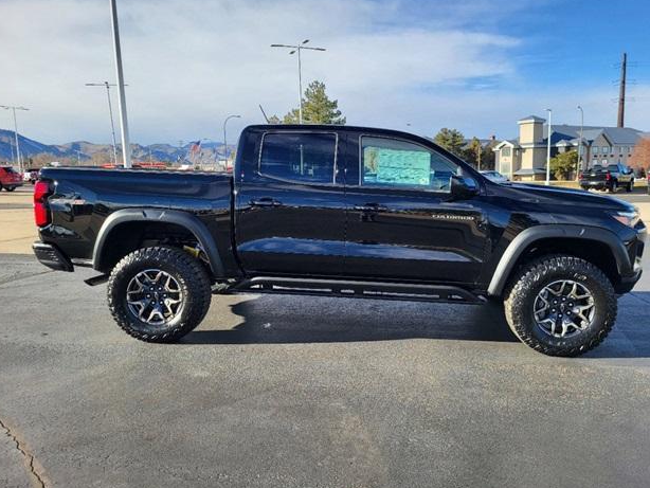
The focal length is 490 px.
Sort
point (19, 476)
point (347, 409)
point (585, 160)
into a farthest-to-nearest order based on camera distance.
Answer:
point (585, 160) → point (347, 409) → point (19, 476)

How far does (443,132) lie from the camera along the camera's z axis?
7038cm

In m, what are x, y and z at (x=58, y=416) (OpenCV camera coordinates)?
(-1.70, 1.10, 3.16)

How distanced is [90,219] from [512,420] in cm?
378

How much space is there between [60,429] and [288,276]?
6.94 ft

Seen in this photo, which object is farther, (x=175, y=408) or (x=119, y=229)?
(x=119, y=229)

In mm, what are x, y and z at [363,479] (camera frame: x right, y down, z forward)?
(201, 1223, 2568)

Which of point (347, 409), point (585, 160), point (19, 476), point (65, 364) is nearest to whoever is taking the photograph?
point (19, 476)

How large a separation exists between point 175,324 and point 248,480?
212cm

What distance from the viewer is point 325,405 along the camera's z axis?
3326 mm

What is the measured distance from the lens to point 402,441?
114 inches

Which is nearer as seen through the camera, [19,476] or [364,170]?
[19,476]

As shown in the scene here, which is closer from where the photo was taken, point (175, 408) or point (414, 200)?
point (175, 408)

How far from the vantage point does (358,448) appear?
2.84 metres

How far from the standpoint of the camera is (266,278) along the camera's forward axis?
4.42m

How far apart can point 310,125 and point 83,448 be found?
3.07 meters

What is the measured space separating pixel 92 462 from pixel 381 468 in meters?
1.56

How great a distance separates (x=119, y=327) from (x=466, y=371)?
3.31m

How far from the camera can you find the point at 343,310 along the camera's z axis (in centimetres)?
556

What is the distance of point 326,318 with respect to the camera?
527 cm

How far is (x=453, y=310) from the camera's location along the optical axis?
5.59 meters

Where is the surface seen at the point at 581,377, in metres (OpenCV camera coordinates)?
(1.99, 1.03, 3.81)

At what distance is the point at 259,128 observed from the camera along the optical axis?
4530 millimetres
